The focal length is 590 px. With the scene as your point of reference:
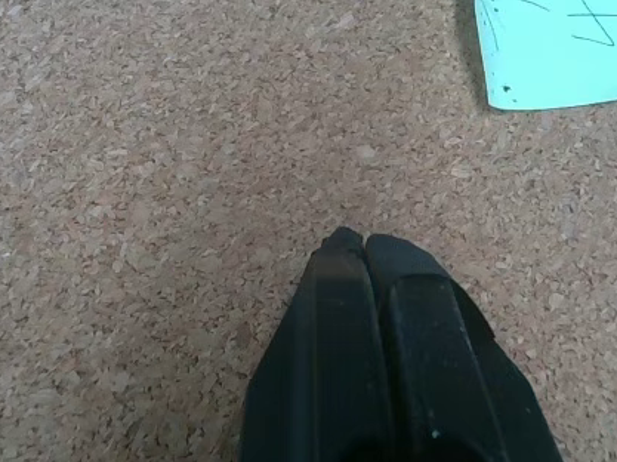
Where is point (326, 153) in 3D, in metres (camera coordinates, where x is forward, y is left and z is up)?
(0.118, -0.004, 0.016)

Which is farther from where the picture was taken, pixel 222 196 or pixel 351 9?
pixel 351 9

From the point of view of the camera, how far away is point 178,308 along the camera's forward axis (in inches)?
4.05

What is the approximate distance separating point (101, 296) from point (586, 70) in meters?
0.11

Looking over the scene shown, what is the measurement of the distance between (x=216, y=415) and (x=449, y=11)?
0.10 m

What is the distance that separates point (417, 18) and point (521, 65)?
2.6 centimetres

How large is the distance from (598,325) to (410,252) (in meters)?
0.04

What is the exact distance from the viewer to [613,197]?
0.376ft

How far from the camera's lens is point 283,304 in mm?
104

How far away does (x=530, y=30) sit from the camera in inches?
5.20

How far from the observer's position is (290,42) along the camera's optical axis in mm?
130

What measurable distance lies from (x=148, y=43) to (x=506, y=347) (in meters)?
0.10

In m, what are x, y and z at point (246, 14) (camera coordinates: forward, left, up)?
(0.134, 0.014, 0.051)

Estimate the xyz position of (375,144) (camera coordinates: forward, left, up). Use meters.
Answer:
(0.119, -0.014, 0.018)

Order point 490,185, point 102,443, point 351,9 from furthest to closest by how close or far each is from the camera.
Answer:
point 351,9, point 490,185, point 102,443

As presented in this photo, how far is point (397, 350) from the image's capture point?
67mm

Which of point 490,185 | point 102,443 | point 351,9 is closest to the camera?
point 102,443

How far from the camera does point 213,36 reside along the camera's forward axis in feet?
0.43

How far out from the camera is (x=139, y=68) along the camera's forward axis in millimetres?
126

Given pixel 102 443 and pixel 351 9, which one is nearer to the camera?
pixel 102 443

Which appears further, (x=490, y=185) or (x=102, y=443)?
(x=490, y=185)

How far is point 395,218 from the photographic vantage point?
0.366 feet
